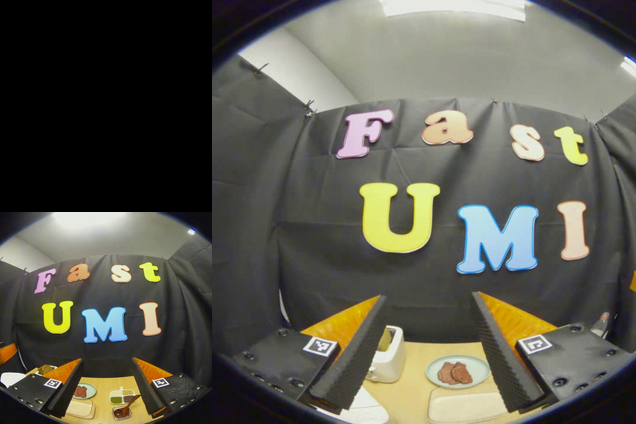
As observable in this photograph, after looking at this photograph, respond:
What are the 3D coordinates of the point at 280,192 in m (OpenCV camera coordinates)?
(-0.814, -0.131, 0.834)

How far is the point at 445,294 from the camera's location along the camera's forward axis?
0.723 metres

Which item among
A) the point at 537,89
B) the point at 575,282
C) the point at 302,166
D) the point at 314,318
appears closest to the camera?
the point at 575,282

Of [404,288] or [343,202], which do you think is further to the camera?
[343,202]

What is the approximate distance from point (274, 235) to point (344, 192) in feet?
1.648

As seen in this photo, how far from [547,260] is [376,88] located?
2.792m

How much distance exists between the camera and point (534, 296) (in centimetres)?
64.1

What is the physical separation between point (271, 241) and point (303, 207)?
0.289m

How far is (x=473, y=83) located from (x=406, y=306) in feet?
8.539

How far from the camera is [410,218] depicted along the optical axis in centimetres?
81.2

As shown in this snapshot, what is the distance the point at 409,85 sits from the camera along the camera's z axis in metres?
1.936

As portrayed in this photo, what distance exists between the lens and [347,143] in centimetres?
91.1

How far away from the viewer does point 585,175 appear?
0.686 meters

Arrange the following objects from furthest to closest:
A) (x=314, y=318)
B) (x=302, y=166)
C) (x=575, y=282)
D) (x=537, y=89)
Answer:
(x=537, y=89), (x=302, y=166), (x=314, y=318), (x=575, y=282)

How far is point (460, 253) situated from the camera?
75.3 cm

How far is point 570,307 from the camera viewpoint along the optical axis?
1.955 ft

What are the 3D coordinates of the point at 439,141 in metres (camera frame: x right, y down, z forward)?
(0.074, -0.399, 0.876)

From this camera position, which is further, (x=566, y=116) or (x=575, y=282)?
(x=566, y=116)

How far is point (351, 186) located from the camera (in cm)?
85.7

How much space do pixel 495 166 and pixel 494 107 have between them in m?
0.478

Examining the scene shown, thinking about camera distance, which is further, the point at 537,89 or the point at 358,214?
the point at 537,89

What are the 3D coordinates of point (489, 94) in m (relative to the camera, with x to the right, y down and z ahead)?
(0.821, -1.721, 1.848)

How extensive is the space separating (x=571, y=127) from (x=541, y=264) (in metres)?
0.907
